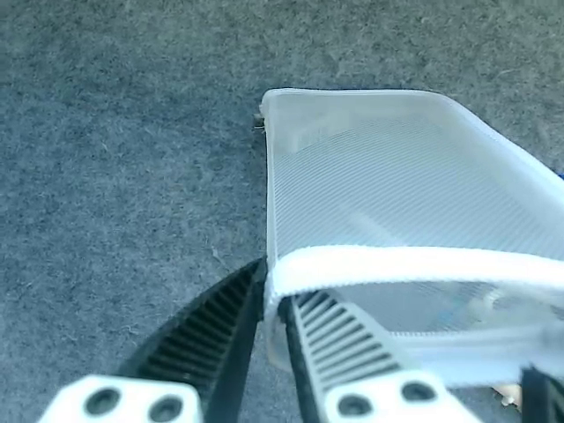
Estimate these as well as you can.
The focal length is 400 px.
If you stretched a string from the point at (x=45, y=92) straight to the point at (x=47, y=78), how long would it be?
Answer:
about 0.011 metres
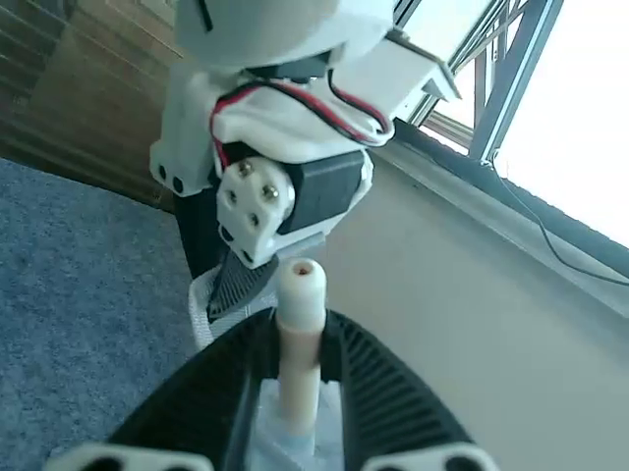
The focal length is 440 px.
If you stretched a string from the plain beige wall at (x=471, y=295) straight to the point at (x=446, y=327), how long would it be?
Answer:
about 0.048 metres
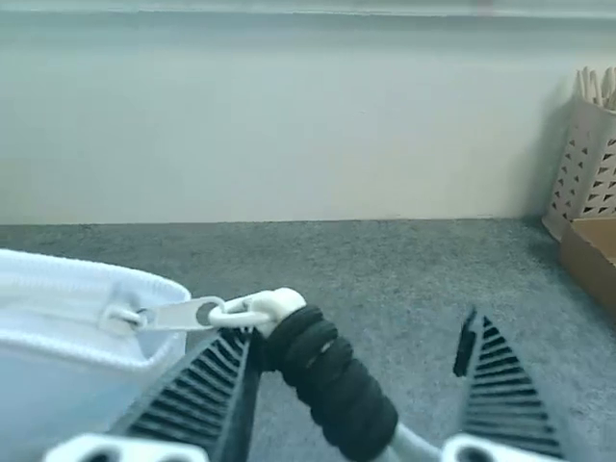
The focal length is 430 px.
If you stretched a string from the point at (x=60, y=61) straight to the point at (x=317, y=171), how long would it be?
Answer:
about 0.288 metres
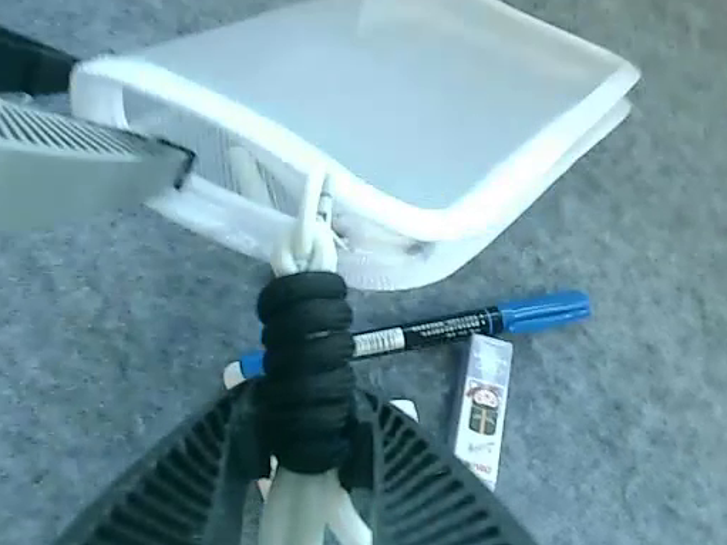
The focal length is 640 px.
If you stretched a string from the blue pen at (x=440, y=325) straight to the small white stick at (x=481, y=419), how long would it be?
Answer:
about 0.038 metres
